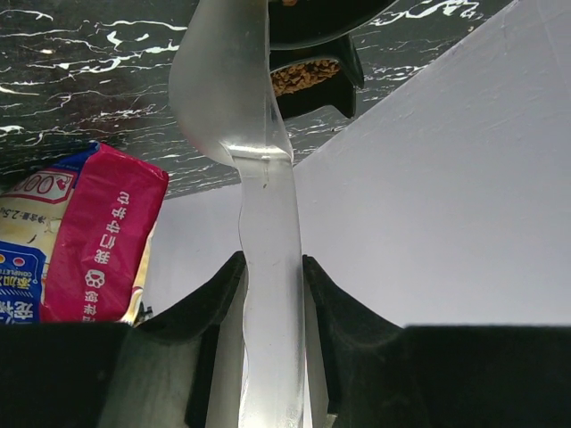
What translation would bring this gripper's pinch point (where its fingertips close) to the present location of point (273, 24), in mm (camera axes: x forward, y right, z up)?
(82, -2, 147)

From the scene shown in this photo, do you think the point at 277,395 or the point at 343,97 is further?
the point at 343,97

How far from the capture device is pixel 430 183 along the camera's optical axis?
54.2 cm

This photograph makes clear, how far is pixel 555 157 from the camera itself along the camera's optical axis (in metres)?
0.37

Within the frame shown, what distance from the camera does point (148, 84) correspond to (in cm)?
33.5

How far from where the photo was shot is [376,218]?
69.6cm

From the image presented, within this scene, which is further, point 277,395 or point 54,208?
point 54,208

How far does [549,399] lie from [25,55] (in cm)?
33.0

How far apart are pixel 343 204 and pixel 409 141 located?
0.26 metres

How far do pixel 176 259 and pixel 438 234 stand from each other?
670 mm

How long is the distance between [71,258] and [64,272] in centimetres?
1.9

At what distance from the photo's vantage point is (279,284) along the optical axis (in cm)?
12.8

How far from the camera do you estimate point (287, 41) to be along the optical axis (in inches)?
9.20

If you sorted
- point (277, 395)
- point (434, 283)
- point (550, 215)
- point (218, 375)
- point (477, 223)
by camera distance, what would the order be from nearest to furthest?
point (218, 375)
point (277, 395)
point (550, 215)
point (477, 223)
point (434, 283)

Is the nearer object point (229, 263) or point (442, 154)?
point (229, 263)

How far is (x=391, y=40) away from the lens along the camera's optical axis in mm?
383

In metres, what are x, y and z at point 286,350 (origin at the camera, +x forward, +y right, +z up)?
(0.122, 0.003, -0.047)

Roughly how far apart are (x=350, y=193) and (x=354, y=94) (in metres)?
0.44

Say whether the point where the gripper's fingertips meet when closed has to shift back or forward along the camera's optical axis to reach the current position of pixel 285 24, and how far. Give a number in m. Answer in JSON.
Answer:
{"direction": "forward", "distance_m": 0.082}

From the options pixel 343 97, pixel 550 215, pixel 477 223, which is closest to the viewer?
pixel 343 97

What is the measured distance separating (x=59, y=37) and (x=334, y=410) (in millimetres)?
290

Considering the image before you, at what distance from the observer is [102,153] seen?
44.2 centimetres

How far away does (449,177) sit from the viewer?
507mm

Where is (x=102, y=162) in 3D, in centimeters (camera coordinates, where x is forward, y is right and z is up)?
(43.9, -22.3, 6.8)

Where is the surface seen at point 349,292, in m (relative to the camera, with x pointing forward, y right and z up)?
(0.871, 0.175, -0.187)

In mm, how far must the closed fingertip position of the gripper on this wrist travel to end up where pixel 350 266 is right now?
716

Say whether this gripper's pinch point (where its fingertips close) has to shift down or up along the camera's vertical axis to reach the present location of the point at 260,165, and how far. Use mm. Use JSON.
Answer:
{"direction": "up", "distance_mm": 38}
